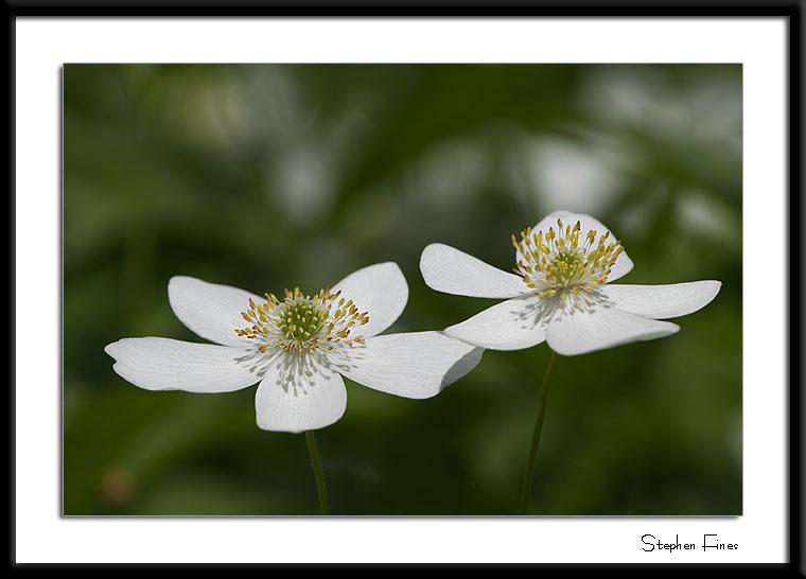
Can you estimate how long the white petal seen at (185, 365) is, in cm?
1.9 centimetres.
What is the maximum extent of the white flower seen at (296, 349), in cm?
4.5 centimetres.
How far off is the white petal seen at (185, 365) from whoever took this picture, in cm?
18.7 centimetres.
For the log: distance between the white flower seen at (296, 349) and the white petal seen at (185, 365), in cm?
1.5 centimetres.
